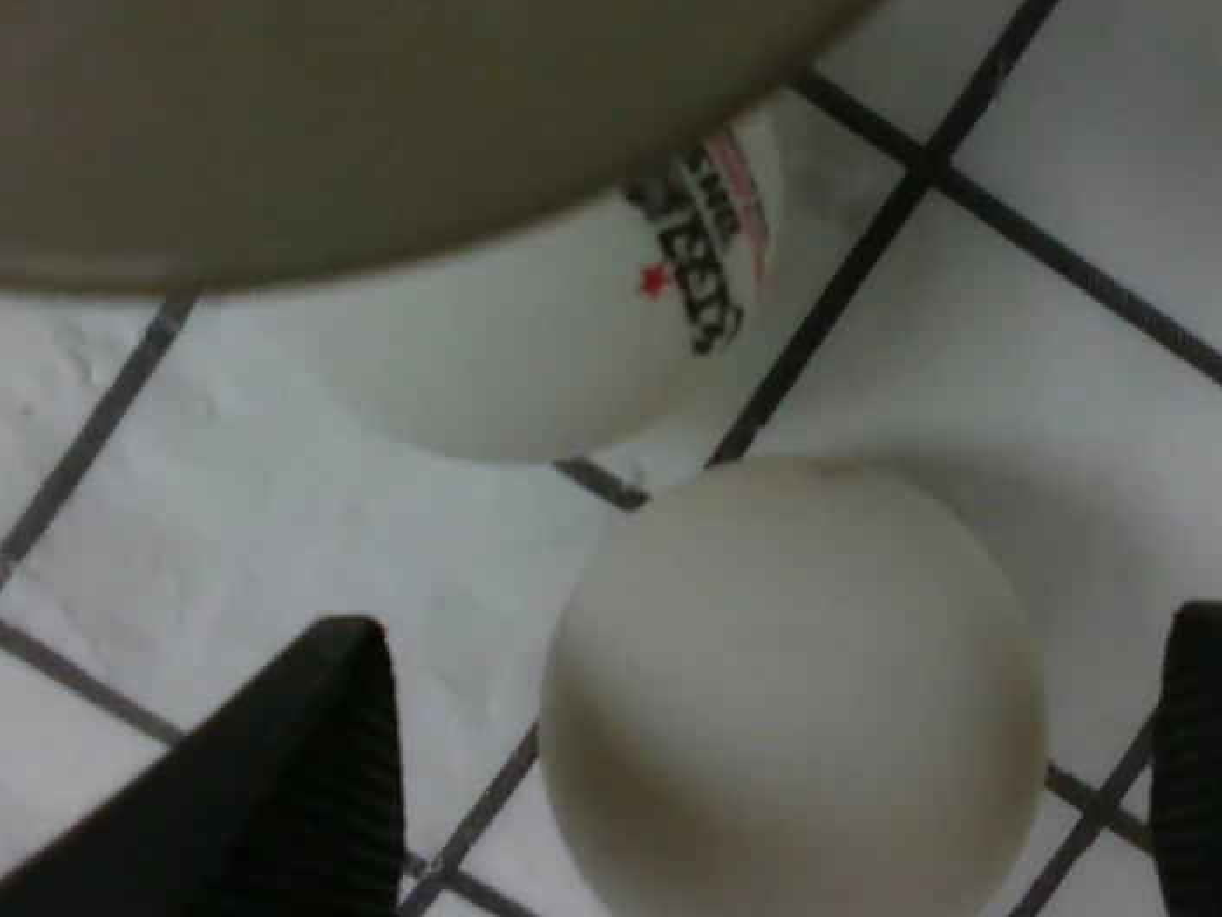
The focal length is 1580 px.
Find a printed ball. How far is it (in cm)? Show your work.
Location: (558, 360)
Edge pixels: (356, 416), (772, 240)
Span in pixels = sqrt((772 - 356)^2 + (416 - 240)^2) = 452 px
Physical span: about 3.4 cm
Depth = focal length * physical span / span in pixels = 1580 * 3.4 / 452 = 11.9 cm
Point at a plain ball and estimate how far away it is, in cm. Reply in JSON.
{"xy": [794, 692], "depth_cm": 11.6}
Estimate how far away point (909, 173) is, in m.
0.143
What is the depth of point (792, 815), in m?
0.116
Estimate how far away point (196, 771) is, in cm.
9.1
